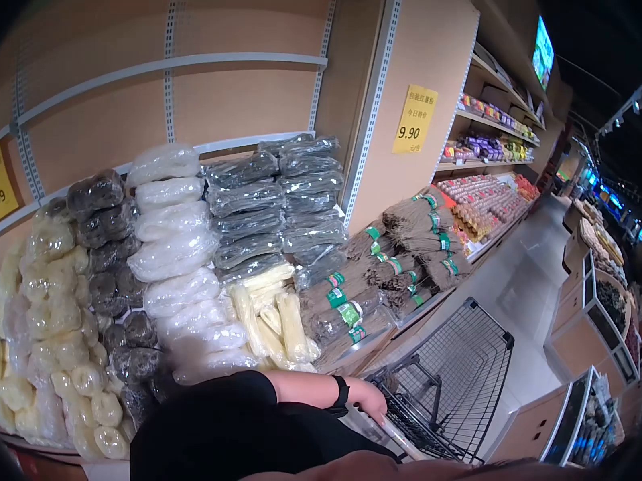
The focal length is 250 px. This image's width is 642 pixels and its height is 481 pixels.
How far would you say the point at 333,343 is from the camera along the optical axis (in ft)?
2.64

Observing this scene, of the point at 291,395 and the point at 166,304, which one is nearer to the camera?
the point at 291,395

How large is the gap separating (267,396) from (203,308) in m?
0.39

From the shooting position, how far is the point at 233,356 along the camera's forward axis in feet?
1.90

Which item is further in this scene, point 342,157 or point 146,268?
point 342,157

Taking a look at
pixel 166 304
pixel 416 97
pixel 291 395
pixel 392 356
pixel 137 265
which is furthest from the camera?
pixel 392 356

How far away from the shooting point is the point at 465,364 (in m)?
1.06

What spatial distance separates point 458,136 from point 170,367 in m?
2.41

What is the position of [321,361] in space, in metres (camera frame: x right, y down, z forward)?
(0.003, 0.397, 0.742)

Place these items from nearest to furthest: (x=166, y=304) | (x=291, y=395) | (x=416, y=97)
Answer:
(x=291, y=395) < (x=166, y=304) < (x=416, y=97)

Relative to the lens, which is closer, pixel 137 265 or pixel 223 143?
pixel 137 265

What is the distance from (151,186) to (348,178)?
0.71 m

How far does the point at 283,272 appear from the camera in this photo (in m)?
0.83

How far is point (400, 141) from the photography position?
35.50 inches

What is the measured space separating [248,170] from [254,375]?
60.7cm

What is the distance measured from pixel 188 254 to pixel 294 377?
0.41m

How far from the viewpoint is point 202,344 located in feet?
1.79

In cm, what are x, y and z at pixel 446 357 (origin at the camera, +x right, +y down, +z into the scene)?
(68.2, 63.4, 110.1)

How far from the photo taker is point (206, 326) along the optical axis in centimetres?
62.4

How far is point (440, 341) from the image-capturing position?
1158 mm

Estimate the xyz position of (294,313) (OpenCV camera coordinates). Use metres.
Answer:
(-0.083, 0.224, 0.736)

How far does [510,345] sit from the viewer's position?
2.765 ft

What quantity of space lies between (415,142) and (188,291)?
103.8 centimetres
